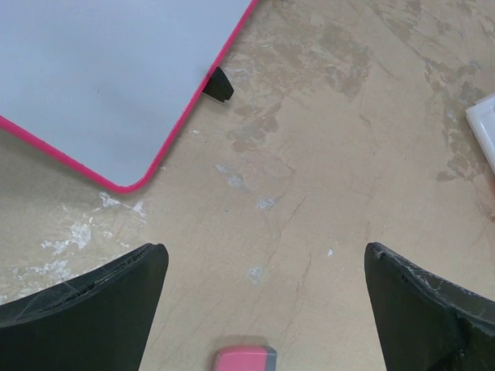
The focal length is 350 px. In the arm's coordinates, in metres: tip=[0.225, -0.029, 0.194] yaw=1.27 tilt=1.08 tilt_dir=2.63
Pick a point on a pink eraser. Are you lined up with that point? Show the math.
Pink eraser: at (244, 362)
Where the gripper would land if lowered vertically: (197, 258)
Error right in the picture ≈ 0.041 m
Error up in the picture ≈ -0.088 m
Picture right, in the arm's axes = (cos(yaw), sin(yaw)) = (cos(1.27), sin(1.27)) = (0.296, 0.955)
Picture up, in the arm's axes = (-sin(yaw), cos(yaw)) = (-0.955, 0.296)
Move = error right * picture right + error up * picture up = 0.041 * (0.296, 0.955) + (-0.088) * (-0.955, 0.296) = (0.096, 0.013) m
Target = tip + move = (0.225, -0.029) + (0.096, 0.013) = (0.321, -0.016) m
Length of the move = sqrt(0.096^2 + 0.013^2) = 0.097 m
Lined up (within 0.02 m)? 0.097 >= 0.02, so no
